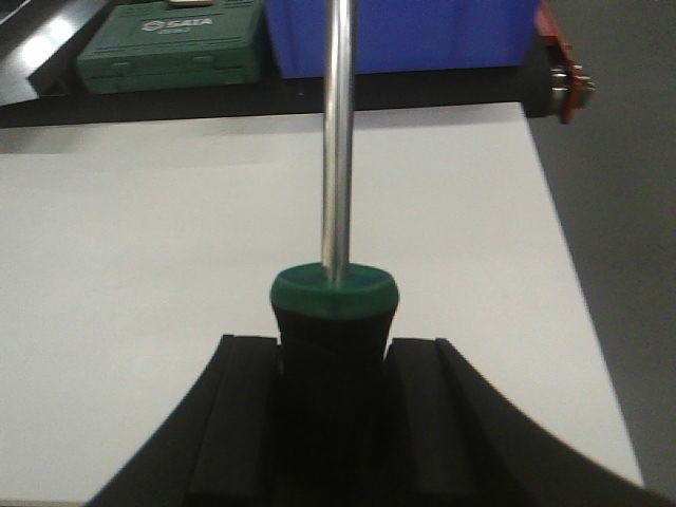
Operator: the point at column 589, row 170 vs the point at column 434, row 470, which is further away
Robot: The point at column 589, row 170
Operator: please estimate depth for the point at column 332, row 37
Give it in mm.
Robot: Roughly 121 mm
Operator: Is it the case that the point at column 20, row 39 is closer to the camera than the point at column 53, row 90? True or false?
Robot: False
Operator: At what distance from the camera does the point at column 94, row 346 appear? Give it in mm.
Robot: Roughly 634 mm
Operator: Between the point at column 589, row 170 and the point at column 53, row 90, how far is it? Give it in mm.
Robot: Roughly 1550 mm
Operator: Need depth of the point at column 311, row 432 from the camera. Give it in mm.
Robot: Roughly 100 mm
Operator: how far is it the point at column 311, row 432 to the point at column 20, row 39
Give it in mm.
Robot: Roughly 1403 mm
